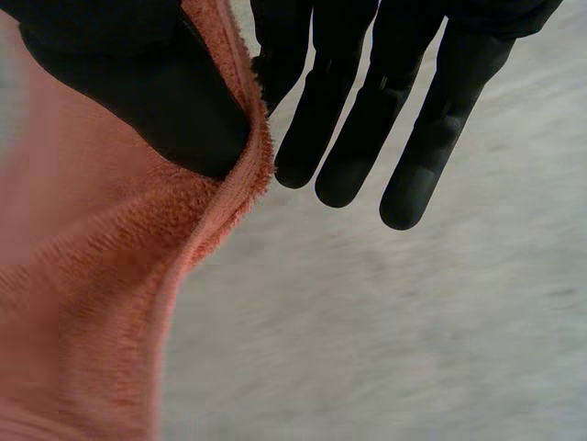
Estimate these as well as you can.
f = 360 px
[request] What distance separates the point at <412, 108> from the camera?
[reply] 25.4 in or so.
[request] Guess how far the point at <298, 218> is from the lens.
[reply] 23.5 in or so.
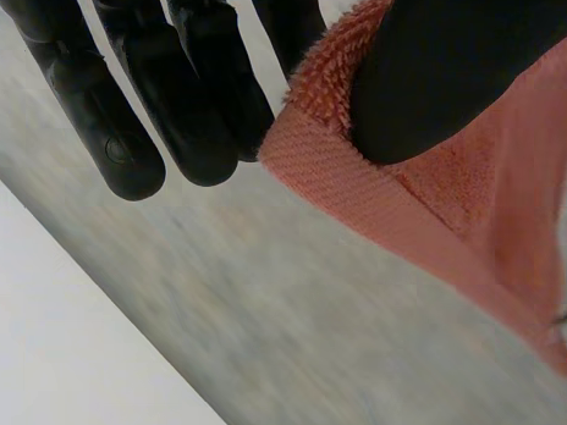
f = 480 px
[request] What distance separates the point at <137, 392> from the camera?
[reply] 19.5 in or so.
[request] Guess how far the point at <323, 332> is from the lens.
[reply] 20.5 in or so.
